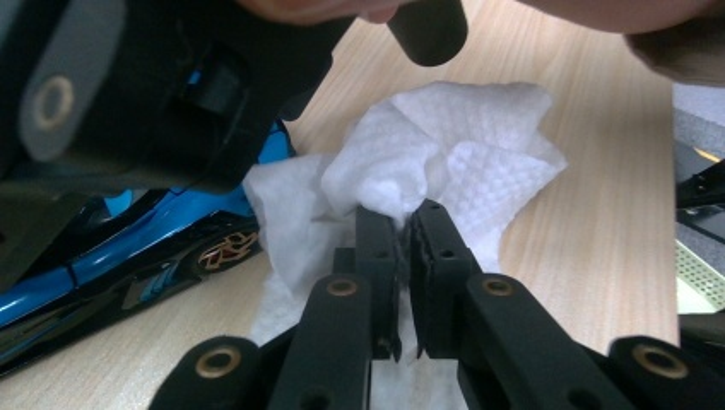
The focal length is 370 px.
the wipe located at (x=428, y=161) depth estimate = 8.9 centimeters
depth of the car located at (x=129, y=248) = 8.2 centimeters
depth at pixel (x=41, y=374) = 8.8 centimeters
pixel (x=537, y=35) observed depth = 19.7 centimeters
